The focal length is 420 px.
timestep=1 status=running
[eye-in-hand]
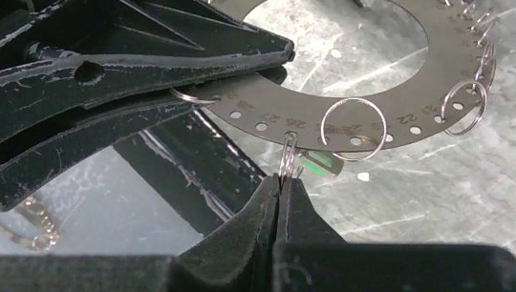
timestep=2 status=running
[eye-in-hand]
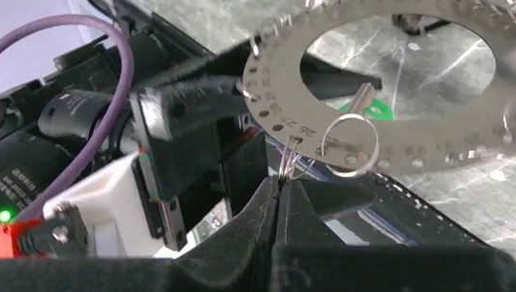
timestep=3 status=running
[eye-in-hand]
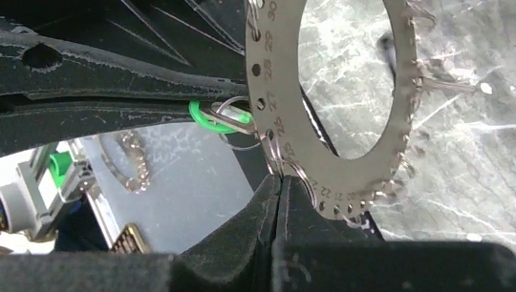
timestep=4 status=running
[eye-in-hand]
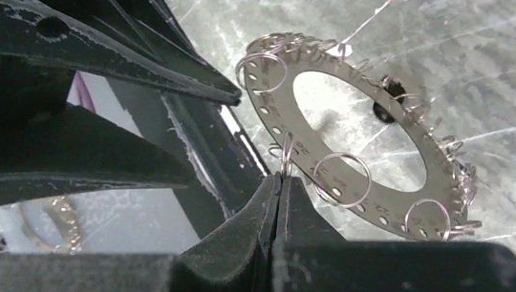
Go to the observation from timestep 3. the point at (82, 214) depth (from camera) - 0.911 metres
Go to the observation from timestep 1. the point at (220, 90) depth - 0.168 metres
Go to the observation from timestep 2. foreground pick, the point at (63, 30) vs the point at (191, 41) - The point at (191, 41)
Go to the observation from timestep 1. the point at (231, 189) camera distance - 0.422 metres
